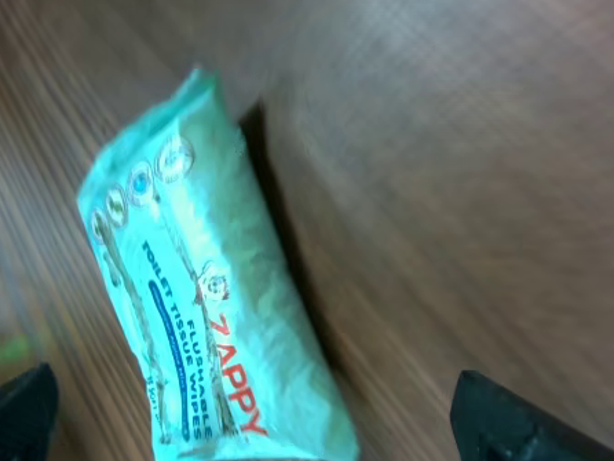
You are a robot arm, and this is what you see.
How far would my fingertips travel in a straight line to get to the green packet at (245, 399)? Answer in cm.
2.4
